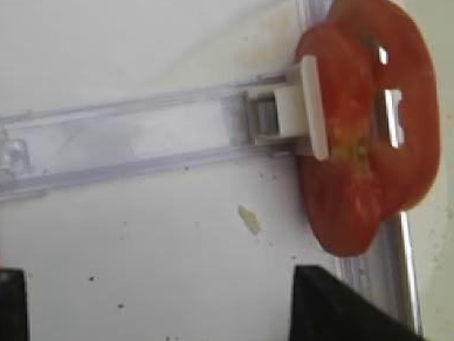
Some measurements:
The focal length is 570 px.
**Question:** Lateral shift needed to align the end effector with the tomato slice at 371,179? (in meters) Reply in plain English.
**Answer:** To line the gripper up with the tomato slice at 371,179, it needs to move 0.081m right.

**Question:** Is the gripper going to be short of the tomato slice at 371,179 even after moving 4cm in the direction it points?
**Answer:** yes

